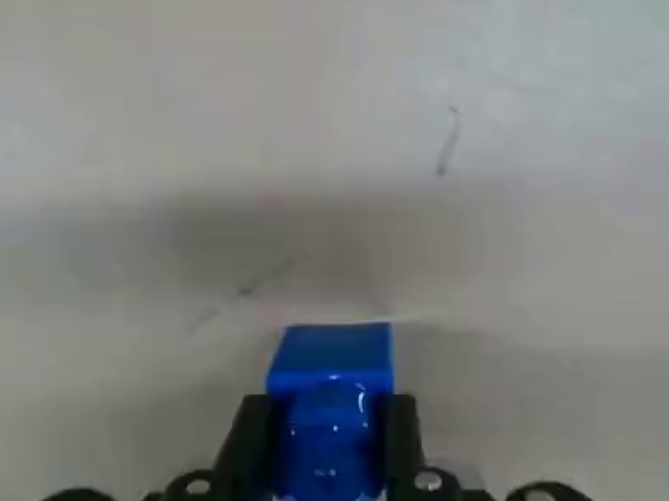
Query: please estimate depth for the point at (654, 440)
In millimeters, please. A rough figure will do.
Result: ~191 millimeters
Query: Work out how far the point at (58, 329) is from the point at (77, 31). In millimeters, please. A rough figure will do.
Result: ~90 millimeters
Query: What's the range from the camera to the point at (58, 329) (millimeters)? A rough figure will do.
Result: ~206 millimeters
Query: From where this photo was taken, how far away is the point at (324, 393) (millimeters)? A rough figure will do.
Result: ~155 millimeters
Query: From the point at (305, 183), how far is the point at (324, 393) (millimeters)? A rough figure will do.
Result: ~64 millimeters
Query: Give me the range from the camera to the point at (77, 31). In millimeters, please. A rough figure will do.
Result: ~192 millimeters
